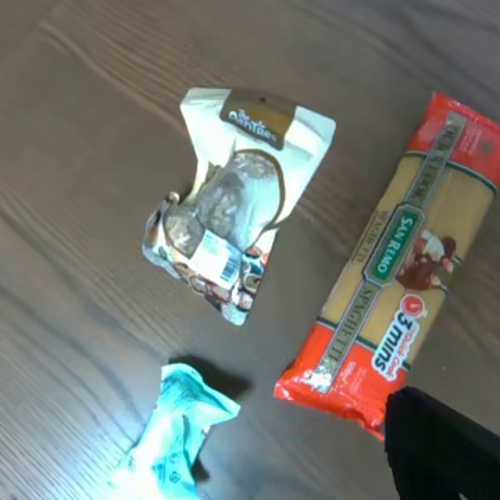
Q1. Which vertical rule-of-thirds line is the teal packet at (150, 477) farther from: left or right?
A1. right

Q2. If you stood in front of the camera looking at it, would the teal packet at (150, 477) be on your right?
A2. yes

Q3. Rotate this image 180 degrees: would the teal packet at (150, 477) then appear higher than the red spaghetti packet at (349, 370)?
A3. yes

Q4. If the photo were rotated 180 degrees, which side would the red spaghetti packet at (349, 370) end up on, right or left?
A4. left

